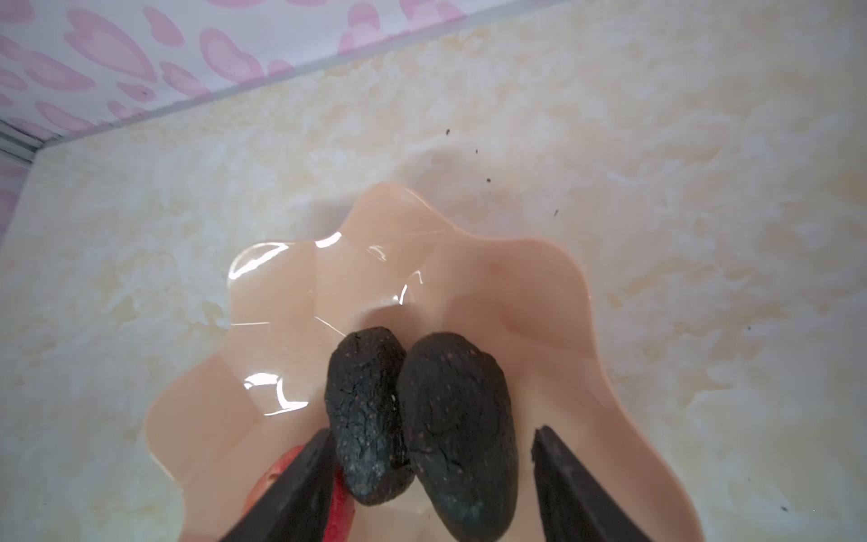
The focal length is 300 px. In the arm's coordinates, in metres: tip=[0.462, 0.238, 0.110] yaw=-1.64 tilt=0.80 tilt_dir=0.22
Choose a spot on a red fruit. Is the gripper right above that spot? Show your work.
Red fruit: pixel (341, 511)
Spot straight below the gripper: (452, 425)
Error right in the image ≈ -0.058 m
Error up in the image ≈ -0.039 m
Image right, in the arm's axes = (cos(yaw), sin(yaw)) = (cos(-1.64), sin(-1.64)) = (-0.069, -0.998)
Image up, in the arm's axes = (-sin(yaw), cos(yaw)) = (0.998, -0.069)
Move = error right × image right + error up × image up = -0.058 × (-0.069, -0.998) + (-0.039) × (0.998, -0.069) = (-0.035, 0.061) m
New position = tip + move = (0.462, 0.238) + (-0.035, 0.061) = (0.427, 0.299) m
Length of the move = √((-0.035)² + 0.061²) = 0.070 m
Lined up (within 0.02 m)? 0.070 ≥ 0.02, so no
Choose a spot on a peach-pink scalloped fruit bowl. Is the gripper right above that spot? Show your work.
Peach-pink scalloped fruit bowl: pixel (402, 272)
Spot straight below the gripper: (452, 425)
Error right in the image ≈ -0.036 m
Error up in the image ≈ 0.076 m
Image right, in the arm's axes = (cos(yaw), sin(yaw)) = (cos(-1.64), sin(-1.64)) = (-0.069, -0.998)
Image up, in the arm's axes = (-sin(yaw), cos(yaw)) = (0.998, -0.069)
Move = error right × image right + error up × image up = -0.036 × (-0.069, -0.998) + 0.076 × (0.998, -0.069) = (0.078, 0.031) m
New position = tip + move = (0.462, 0.238) + (0.078, 0.031) = (0.540, 0.269) m
Length of the move = √(0.078² + 0.031²) = 0.084 m
Lined up (within 0.02 m)? 0.084 ≥ 0.02, so no
